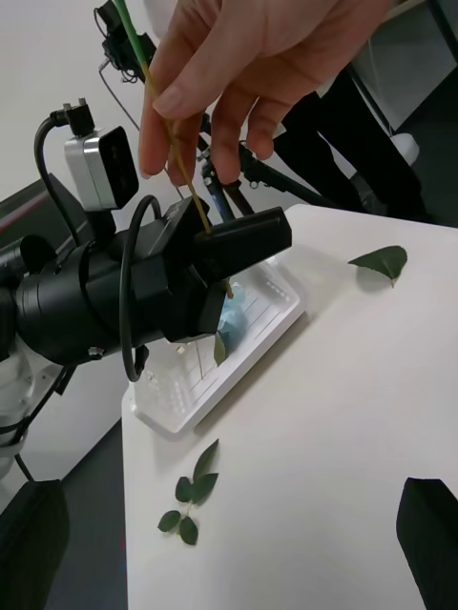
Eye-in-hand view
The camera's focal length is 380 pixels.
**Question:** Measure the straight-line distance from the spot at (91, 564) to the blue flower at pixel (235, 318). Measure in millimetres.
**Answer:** 1989mm

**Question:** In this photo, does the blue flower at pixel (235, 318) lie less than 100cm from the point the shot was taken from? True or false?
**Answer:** true

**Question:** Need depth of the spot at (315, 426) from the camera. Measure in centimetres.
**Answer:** 50.1cm

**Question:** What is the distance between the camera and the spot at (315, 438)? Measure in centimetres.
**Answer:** 48.7cm

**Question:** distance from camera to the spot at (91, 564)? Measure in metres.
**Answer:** 1.993m

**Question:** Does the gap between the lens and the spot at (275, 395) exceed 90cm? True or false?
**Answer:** false

